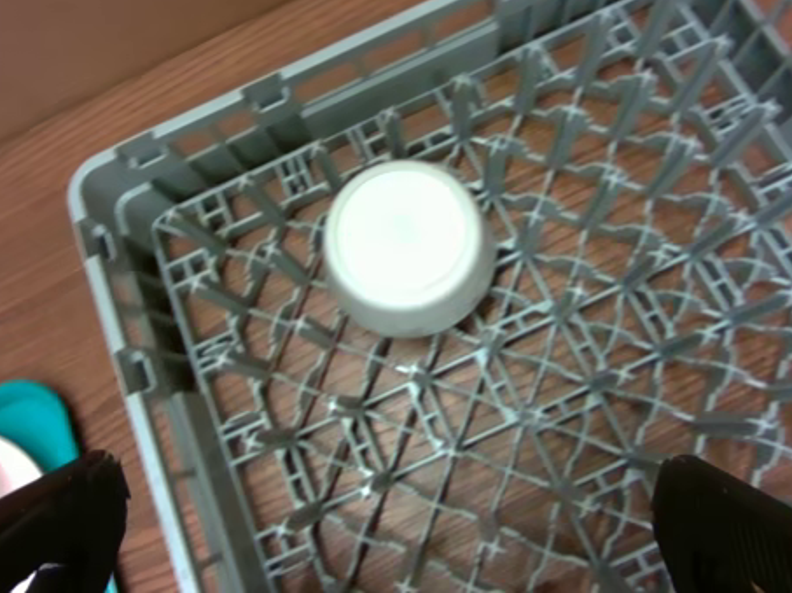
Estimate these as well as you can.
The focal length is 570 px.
<question>Estimate depth: the small white bowl @ [406, 237].
[A] 0.107 m
[B] 0.059 m
[C] 0.346 m
[D] 0.192 m</question>
<answer>C</answer>
<question>Quick check: the small white bowl @ [406, 237] wider than 0.2 m?
[A] No
[B] Yes</question>
<answer>A</answer>
